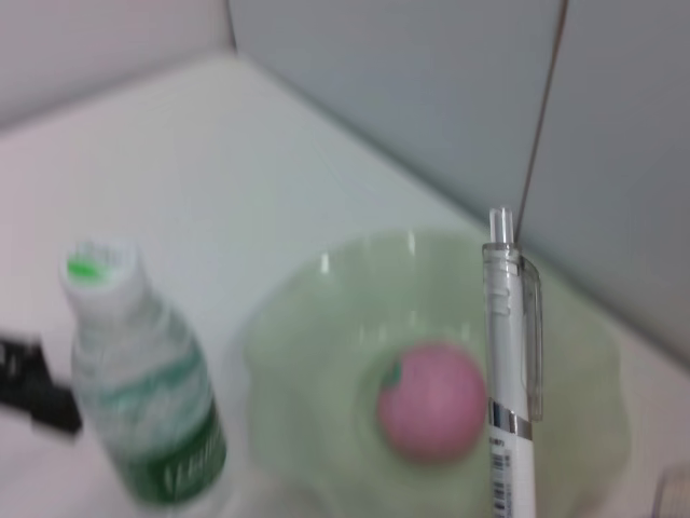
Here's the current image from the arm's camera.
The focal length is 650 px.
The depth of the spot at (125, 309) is 10.6 inches.
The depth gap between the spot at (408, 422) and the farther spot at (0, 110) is 11.9 inches.
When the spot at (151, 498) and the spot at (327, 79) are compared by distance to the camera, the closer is the spot at (151, 498).
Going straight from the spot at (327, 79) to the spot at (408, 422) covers 15.3 inches.
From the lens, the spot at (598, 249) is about 18.6 inches away.
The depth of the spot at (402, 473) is 15.3 inches.
